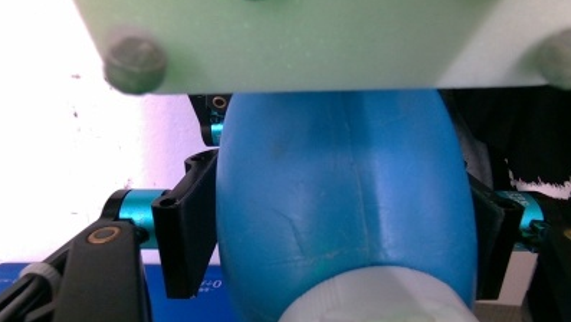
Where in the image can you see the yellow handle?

not in this picture

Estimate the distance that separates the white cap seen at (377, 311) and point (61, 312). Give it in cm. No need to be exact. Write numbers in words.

five centimetres

